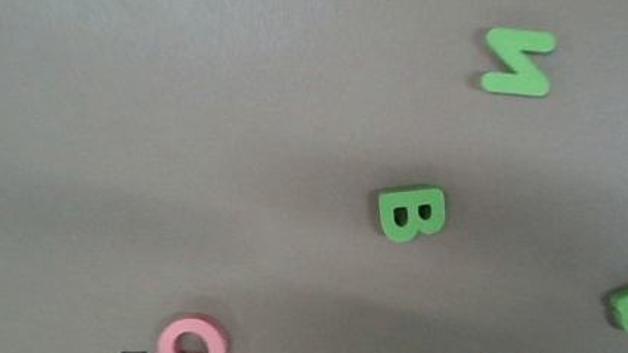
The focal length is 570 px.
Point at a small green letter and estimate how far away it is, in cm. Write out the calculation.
Location: (411, 210)
Edge pixels: (379, 217), (445, 210)
Apparent size = sqrt((445 - 379)**2 + (217 - 210)**2) = 66 px
True size ~ 3.2 cm
Depth = focal length * true size / apparent size = 570 * 3.2 / 66 = 27.6 cm
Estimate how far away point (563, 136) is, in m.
0.281
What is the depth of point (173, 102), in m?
0.275
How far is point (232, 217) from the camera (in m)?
0.283
